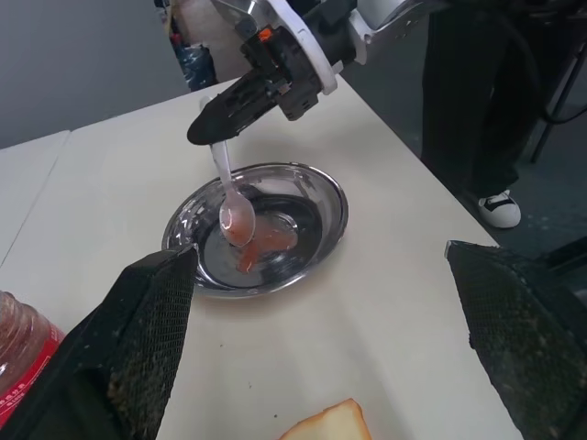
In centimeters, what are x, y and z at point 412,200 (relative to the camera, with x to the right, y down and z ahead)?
(9.6, -1.8, 29.4)

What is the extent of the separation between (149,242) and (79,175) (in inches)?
8.18

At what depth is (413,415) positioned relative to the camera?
7.16 inches

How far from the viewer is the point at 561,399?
0.061m

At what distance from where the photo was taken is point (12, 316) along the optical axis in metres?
0.184

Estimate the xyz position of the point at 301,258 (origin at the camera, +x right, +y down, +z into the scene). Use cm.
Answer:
(0.5, 2.6, 26.8)

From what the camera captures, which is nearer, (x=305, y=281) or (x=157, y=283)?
(x=157, y=283)

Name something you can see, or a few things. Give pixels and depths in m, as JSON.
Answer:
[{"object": "small silvery metal spoon", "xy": [229, 197], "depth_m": 0.306}]

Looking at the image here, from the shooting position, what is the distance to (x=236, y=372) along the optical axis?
219 millimetres

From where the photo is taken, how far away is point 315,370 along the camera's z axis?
0.210m

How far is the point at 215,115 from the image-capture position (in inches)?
10.80

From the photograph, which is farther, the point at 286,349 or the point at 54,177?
the point at 54,177

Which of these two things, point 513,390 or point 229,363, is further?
point 229,363

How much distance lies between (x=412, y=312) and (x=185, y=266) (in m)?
0.173

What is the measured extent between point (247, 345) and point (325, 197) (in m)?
0.128

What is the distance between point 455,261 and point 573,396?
44mm

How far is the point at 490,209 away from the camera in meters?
1.194

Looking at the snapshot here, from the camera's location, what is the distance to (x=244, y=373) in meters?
0.217
